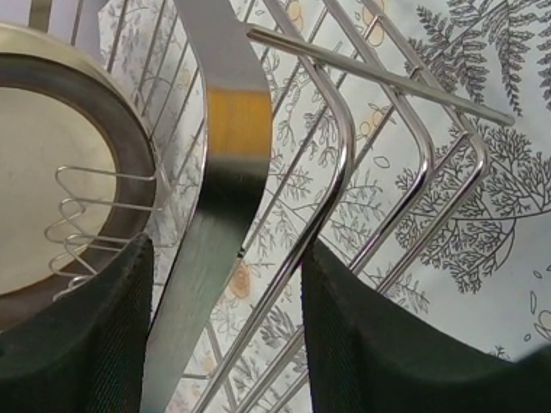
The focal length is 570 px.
**Range to the spot at (92, 383)? I need it in cm. Use a full sentence.**
The depth of the spot at (92, 383) is 7.3 cm.

**How much extra depth does the spot at (396, 34) have over the spot at (200, 3)? I need it in cm. Use a full sentence.**
The distance from the camera to the spot at (396, 34) exceeds that to the spot at (200, 3) by 10.5 cm.

**Camera-to-spot at (427, 357) range? I need it in cm. Use a full sentence.**
The estimated depth of the spot at (427, 357) from the camera is 7.6 cm.

